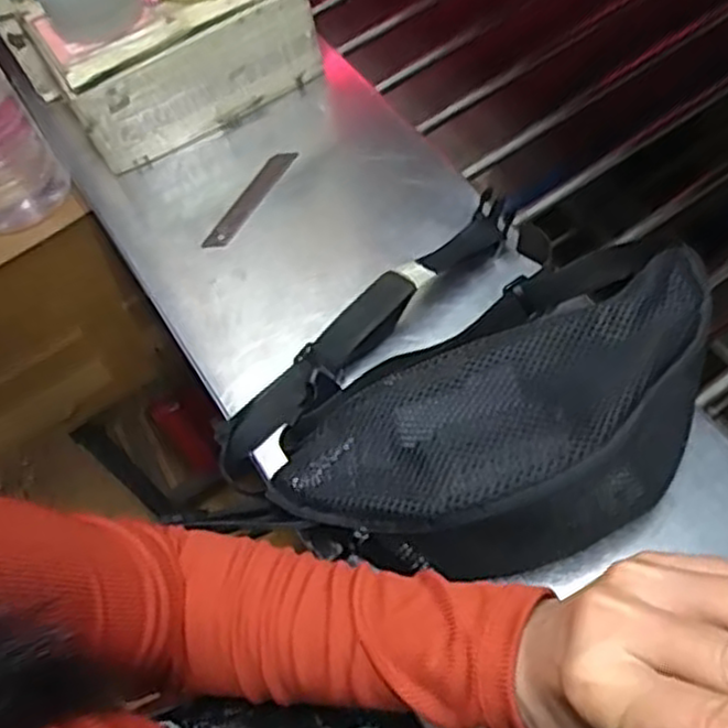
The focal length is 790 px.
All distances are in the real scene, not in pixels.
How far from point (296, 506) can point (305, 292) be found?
18.2 centimetres

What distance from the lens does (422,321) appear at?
52.9cm

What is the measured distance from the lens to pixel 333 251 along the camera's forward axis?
56.0 centimetres

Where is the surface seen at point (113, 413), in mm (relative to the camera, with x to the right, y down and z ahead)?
(-320, 63, 1027)

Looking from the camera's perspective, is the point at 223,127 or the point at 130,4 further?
the point at 223,127

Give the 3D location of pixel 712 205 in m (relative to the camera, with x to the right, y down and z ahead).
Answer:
(0.417, -0.190, 0.932)

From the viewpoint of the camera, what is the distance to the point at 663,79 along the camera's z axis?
690mm

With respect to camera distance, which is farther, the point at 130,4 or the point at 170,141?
the point at 170,141

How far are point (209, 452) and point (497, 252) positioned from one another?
2.325ft

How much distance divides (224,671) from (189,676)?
1.8 centimetres

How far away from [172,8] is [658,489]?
1.537 feet

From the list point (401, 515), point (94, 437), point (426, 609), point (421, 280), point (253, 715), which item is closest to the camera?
point (426, 609)

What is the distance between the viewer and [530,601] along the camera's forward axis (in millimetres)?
308

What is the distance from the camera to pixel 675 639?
23.3cm

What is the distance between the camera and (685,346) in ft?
1.28

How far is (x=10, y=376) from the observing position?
0.82 m

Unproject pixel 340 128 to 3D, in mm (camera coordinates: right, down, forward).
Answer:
(-20, -203, 678)

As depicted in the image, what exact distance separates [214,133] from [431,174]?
0.597 ft

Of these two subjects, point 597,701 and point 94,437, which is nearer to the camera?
point 597,701

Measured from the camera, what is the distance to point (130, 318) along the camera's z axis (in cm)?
86.8

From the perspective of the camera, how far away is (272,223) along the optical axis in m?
0.59

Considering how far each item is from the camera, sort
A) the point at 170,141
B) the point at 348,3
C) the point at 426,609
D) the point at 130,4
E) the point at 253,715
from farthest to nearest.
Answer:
the point at 348,3
the point at 170,141
the point at 130,4
the point at 253,715
the point at 426,609

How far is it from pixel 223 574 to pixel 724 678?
230 millimetres
